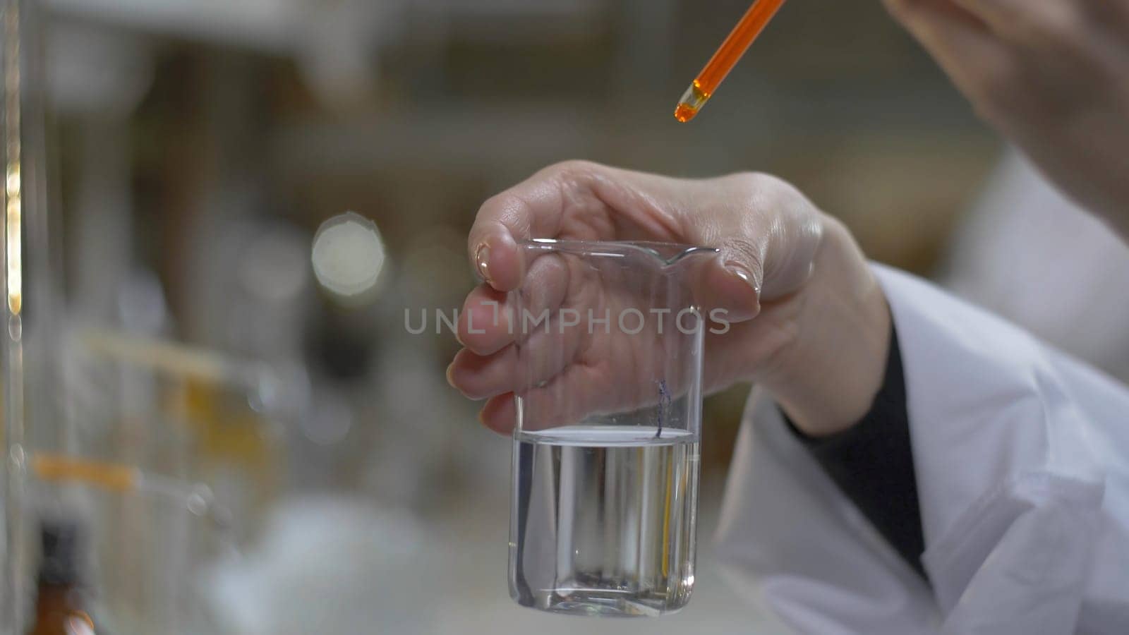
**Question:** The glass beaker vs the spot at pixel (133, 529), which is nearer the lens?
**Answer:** the glass beaker

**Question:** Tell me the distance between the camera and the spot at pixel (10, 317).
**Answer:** 52.5 cm

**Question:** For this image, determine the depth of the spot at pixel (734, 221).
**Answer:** 53.7 cm

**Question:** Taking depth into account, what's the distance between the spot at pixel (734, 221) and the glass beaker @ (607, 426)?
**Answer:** 10.0 cm

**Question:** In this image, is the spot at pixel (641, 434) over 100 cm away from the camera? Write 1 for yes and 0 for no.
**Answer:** 0

